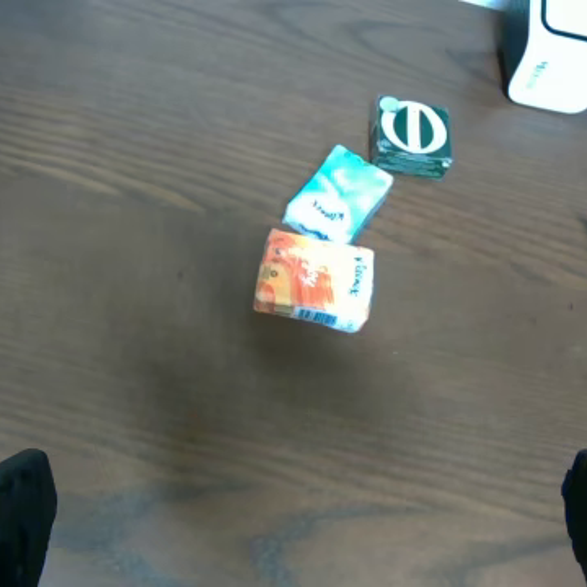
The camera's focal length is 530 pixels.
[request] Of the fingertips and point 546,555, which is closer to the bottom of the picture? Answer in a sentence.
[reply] Point 546,555 is nearer the bottom of the picture than the fingertips.
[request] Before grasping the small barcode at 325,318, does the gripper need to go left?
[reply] Nope.
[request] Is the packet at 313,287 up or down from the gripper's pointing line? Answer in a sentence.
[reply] In gripper coordinates, the vertical direction toward the packet at 313,287 is down.
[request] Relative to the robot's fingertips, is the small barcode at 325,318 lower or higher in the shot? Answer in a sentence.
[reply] In the shot, the small barcode at 325,318 appears higher than the robot's fingertips.
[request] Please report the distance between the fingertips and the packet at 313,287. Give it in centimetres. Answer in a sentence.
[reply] The packet at 313,287 is located 25.0 centimetres from the end effector's fingertips.
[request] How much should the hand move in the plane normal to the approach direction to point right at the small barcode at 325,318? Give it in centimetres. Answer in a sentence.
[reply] To center the small barcode at 325,318 on the tool axis, the gripper moves 1.3 centimetres right and 9.5 centimetres down.
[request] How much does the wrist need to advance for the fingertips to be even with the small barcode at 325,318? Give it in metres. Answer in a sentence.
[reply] Along the tool axis, the small barcode at 325,318 sits beyond the tool tip by 0.234 metres.
